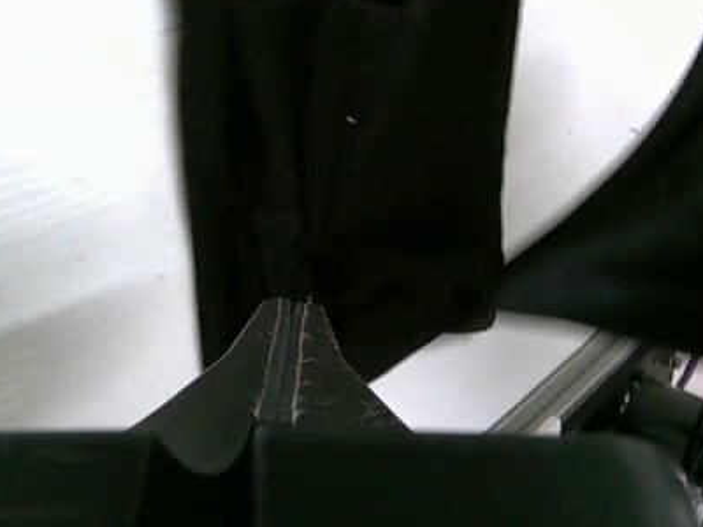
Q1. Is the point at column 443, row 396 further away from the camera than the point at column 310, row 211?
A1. Yes

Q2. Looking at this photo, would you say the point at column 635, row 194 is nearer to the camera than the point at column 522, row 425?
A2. Yes

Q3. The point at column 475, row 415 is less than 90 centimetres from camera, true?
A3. Yes

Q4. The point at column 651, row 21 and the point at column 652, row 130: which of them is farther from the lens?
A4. Between the point at column 651, row 21 and the point at column 652, row 130, the greater distance from the camera belongs to the point at column 651, row 21.

